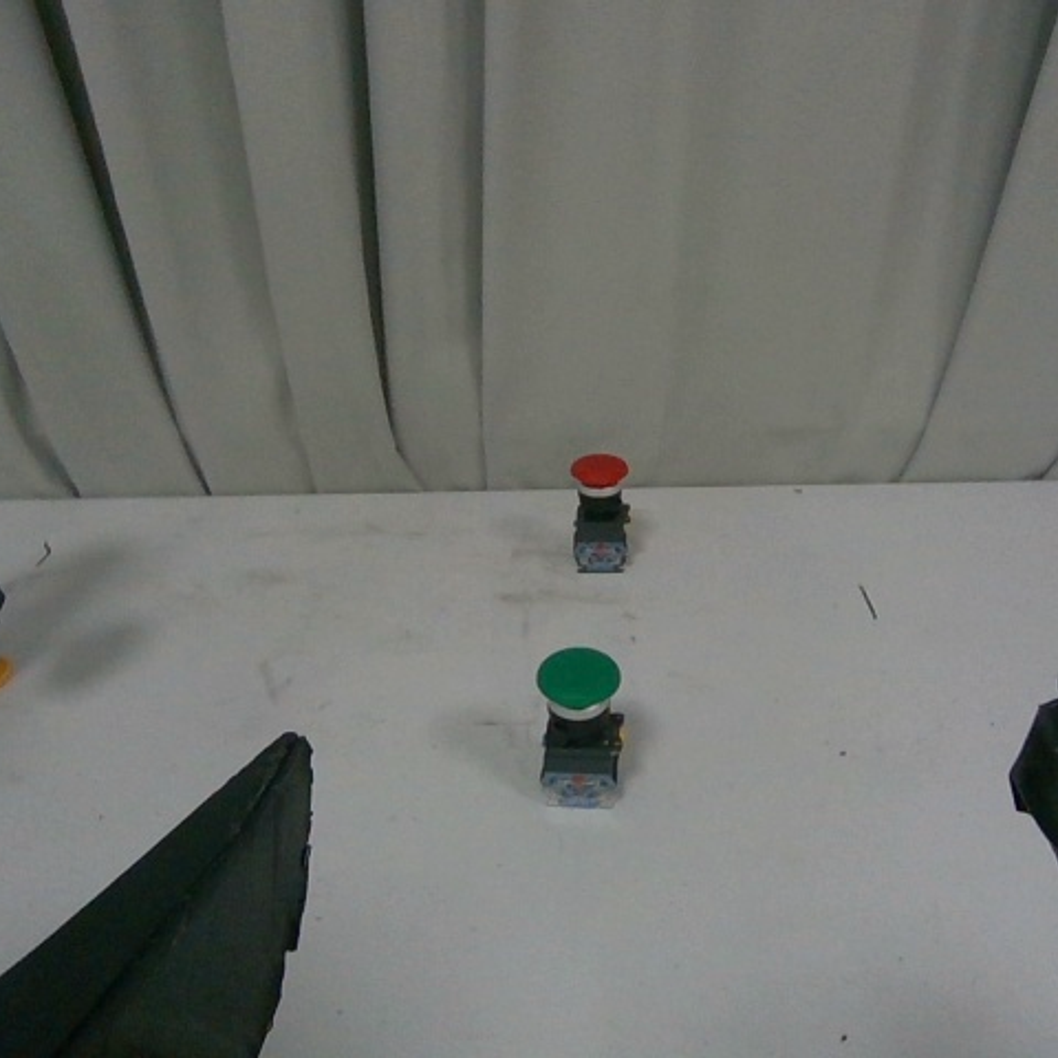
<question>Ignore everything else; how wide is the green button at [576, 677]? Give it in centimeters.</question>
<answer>3.9 centimeters</answer>
